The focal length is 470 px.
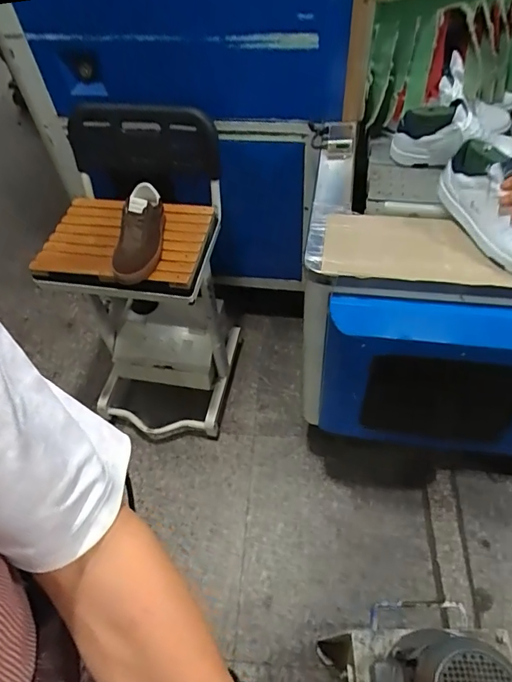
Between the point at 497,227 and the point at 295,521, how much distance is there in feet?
3.11

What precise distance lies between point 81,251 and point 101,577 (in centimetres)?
91.3

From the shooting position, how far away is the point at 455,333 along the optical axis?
2.702 ft

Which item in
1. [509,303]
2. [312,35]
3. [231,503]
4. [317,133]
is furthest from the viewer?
[231,503]

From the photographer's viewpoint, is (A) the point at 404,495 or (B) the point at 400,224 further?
(A) the point at 404,495

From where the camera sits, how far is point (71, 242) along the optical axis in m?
1.11

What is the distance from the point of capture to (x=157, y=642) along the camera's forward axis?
0.30 meters

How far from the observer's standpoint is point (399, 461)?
148.0 centimetres

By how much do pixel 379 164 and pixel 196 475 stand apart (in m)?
0.98

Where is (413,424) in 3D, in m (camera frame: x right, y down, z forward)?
(0.356, 0.189, 1.052)

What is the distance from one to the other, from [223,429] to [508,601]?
878 mm

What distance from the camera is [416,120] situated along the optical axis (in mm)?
981

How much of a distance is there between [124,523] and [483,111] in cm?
115.1

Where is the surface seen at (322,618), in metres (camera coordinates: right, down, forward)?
(0.164, 0.692, 1.159)

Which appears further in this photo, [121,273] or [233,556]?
[233,556]

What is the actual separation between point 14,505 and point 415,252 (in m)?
0.80

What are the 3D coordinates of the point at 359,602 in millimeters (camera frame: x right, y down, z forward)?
(264, 670, 1192)

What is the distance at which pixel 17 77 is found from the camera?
1190 mm

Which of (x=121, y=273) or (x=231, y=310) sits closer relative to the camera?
(x=121, y=273)

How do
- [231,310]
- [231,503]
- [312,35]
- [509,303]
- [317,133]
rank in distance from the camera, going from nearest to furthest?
[509,303], [312,35], [317,133], [231,503], [231,310]

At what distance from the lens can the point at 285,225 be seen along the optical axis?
4.578 feet

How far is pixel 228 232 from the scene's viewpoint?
5.020 ft

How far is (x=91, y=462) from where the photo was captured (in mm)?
326
